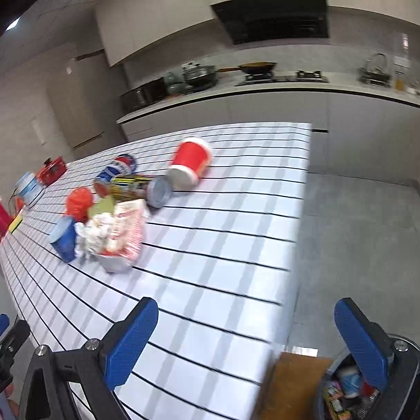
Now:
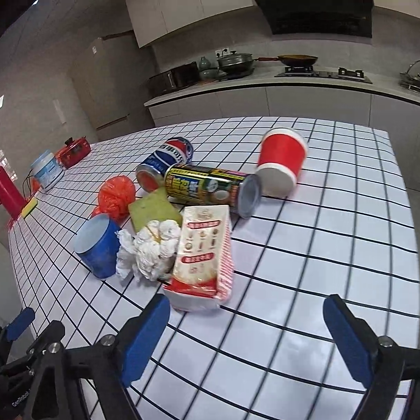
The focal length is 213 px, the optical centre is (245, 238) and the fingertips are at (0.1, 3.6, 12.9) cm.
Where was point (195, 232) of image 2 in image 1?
[121, 219]
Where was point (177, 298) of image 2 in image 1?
[104, 260]
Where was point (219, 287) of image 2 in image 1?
[127, 250]
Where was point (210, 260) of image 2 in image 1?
[124, 235]
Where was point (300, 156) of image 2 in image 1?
[202, 156]
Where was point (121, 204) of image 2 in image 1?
[82, 208]
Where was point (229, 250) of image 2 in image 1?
[139, 228]
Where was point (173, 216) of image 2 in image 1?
[109, 210]
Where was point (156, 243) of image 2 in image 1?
[96, 228]
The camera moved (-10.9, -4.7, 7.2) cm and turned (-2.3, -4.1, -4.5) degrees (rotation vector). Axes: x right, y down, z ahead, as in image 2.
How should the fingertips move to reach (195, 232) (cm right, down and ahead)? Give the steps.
In image 1: (121, 219)
Lens distortion: too large to triangulate
Depth by eye ≈ 21.8 cm
Right of the camera = (x − centre x) × depth ÷ focal length = (195 − 245) × 21.8 ÷ 213 = -5.1 cm
Down from the camera = (y − centre y) × depth ÷ focal length = (232 − 238) × 21.8 ÷ 213 = -0.6 cm
From the fingertips = (right, down, depth) − fingertips = (-5.1, -0.6, 21.8) − (0.1, 3.6, 12.9) = (-5.2, -4.2, 8.9) cm
Between the fingers? no
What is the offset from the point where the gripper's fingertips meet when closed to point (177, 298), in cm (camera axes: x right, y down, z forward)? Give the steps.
In image 1: (104, 260)
Lens distortion: large, but it mostly cancels out here
With the camera's turn undone = (104, 260) rotated by (2.3, 4.1, 4.5) degrees = (124, 241)
Parallax in y = 241 − 298 = -57 px
Pixels from centre = 241 − 238 = 3 px
Depth = (focal length × move down − pixels from centre × move ahead) ÷ parallax = (213 × (-4.7) − 3 × 7.2) ÷ (-57) = (-1001.1 − 21.6) ÷ (-57) = -1022.7 ÷ (-57) = 17.9 cm
Right of the camera ≈ -6.1 cm
Down from the camera ≈ 5.4 cm
From the fingertips = (right, down, depth) − fingertips = (-6.1, 5.4, 17.9) − (0.1, 3.6, 12.9) = (-6.2, 1.8, 5.0) cm
Between the fingers? no
